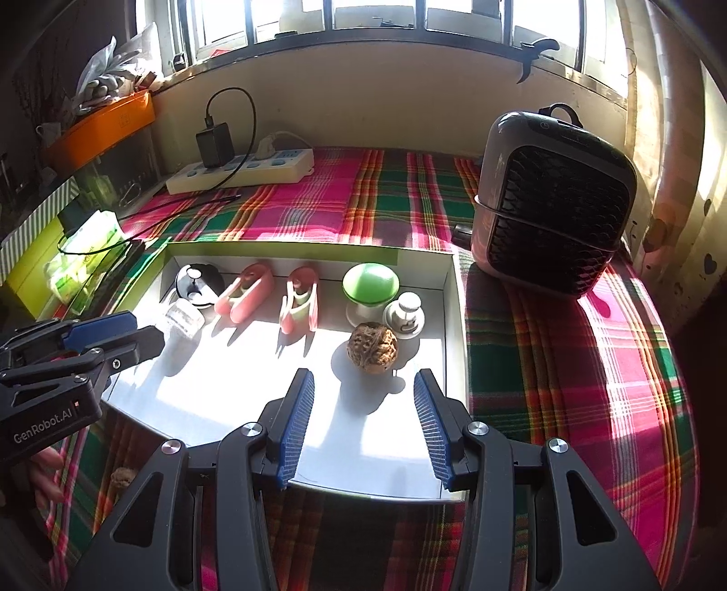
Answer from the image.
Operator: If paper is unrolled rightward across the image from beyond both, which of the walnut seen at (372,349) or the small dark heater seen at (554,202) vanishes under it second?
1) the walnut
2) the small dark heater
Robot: 2
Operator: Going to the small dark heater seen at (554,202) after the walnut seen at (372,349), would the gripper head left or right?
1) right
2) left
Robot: 1
